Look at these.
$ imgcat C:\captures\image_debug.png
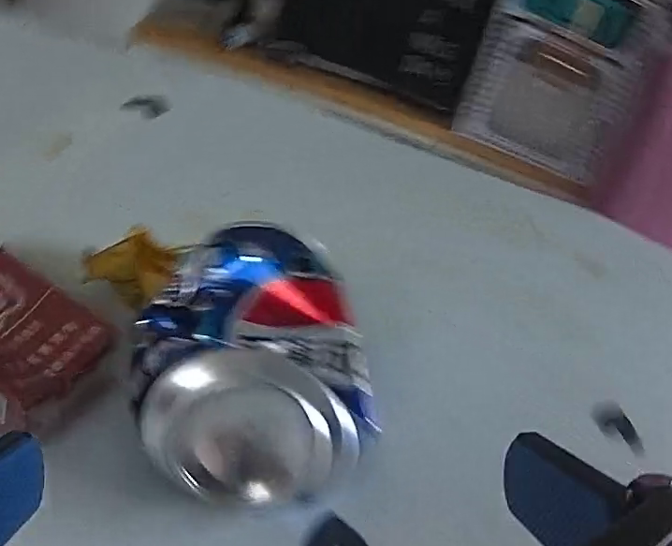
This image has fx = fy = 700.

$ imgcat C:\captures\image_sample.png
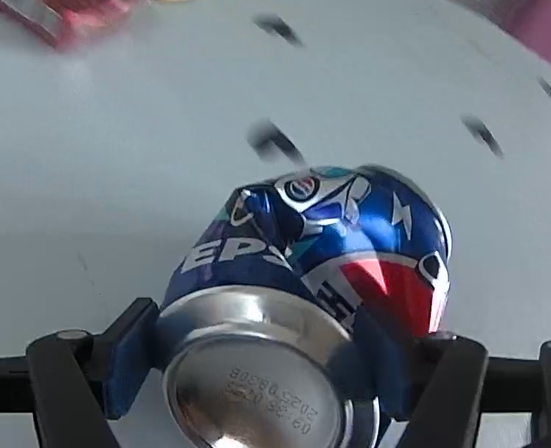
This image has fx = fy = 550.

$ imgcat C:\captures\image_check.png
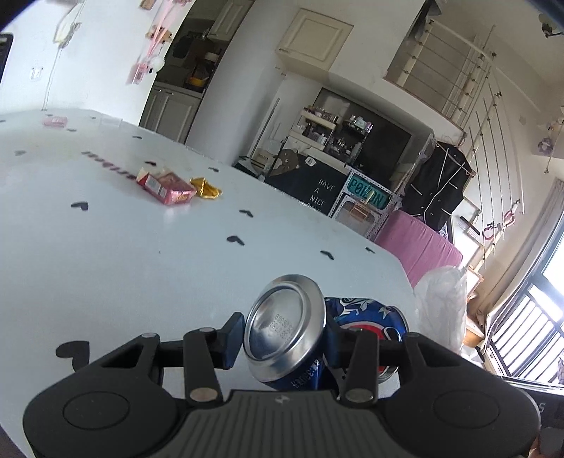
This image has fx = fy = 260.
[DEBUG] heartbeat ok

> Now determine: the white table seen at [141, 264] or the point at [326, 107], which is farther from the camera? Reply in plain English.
Measured from the camera, the farther of the white table seen at [141, 264] and the point at [326, 107] is the point at [326, 107].
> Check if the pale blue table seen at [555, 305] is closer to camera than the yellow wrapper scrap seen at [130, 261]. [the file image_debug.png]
no
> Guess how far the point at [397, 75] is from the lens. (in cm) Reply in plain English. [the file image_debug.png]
From the lens, the point at [397, 75] is about 201.4 cm away.
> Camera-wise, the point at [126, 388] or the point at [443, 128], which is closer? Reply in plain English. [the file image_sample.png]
From the camera's viewpoint, the closer of the point at [126, 388] and the point at [443, 128] is the point at [126, 388].
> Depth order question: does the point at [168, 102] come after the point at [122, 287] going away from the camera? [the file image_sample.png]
yes
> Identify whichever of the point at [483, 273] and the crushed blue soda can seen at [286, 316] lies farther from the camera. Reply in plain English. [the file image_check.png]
From the camera's viewpoint, the farther of the point at [483, 273] and the crushed blue soda can seen at [286, 316] is the point at [483, 273].
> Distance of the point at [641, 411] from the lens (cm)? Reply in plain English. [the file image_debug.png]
The camera is separated from the point at [641, 411] by 35.0 cm.
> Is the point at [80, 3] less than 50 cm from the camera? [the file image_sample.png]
yes
